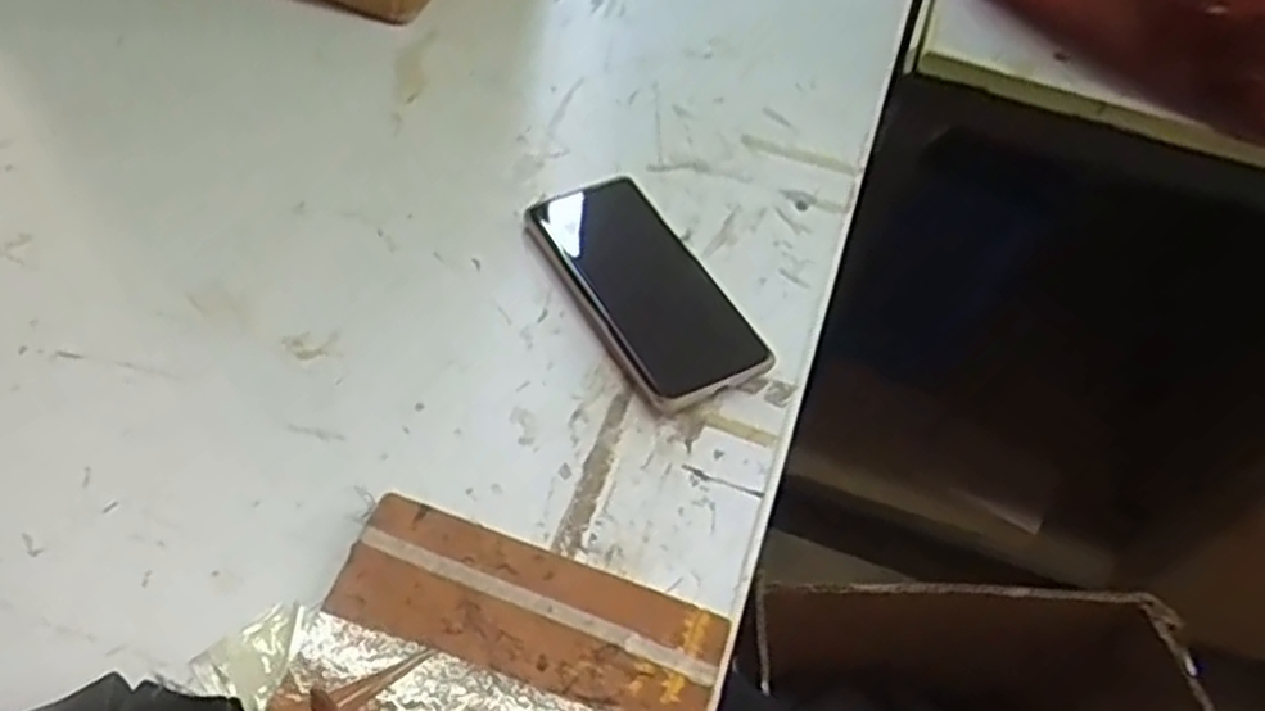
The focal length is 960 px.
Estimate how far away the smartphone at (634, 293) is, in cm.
54.9
